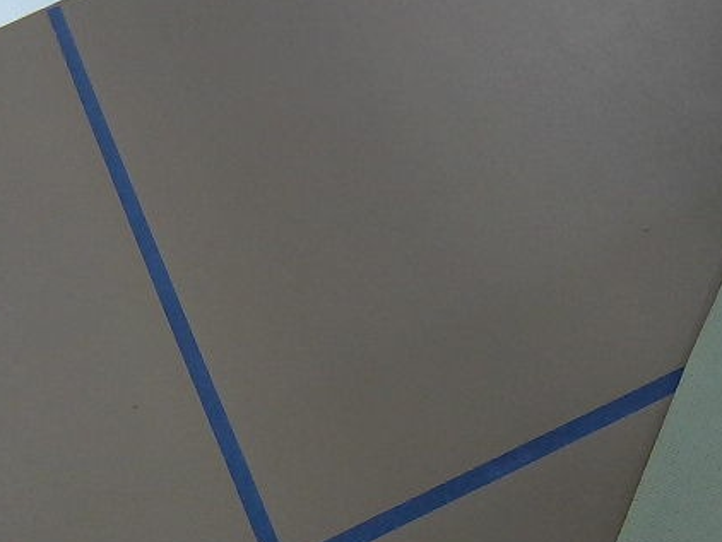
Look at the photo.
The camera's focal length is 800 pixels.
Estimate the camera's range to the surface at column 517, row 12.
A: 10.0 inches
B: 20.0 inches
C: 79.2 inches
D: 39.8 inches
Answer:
B
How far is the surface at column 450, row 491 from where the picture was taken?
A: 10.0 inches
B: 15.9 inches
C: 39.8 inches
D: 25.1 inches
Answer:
B
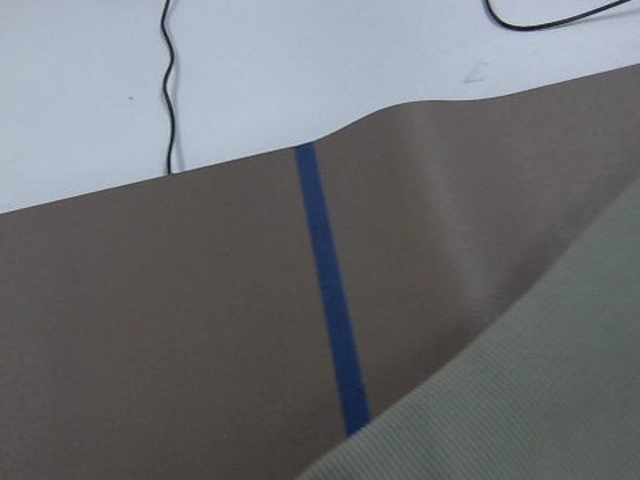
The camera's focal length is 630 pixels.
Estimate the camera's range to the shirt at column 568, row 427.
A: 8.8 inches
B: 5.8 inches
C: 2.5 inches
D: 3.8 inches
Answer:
A
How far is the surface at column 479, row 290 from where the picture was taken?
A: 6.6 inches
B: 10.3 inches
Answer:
B
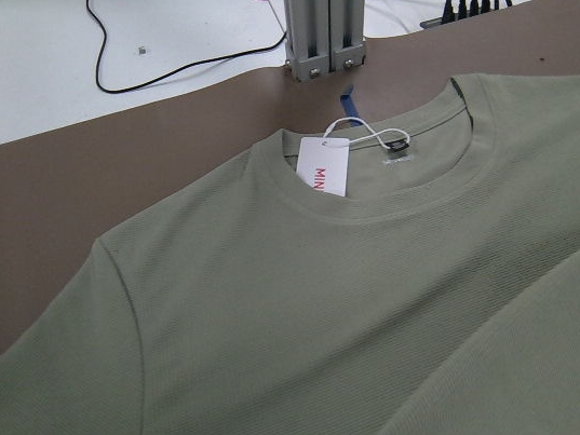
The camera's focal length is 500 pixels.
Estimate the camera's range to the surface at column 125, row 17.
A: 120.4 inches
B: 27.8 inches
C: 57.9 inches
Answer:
B
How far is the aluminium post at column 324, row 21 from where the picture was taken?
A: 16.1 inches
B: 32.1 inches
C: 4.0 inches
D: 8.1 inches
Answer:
A
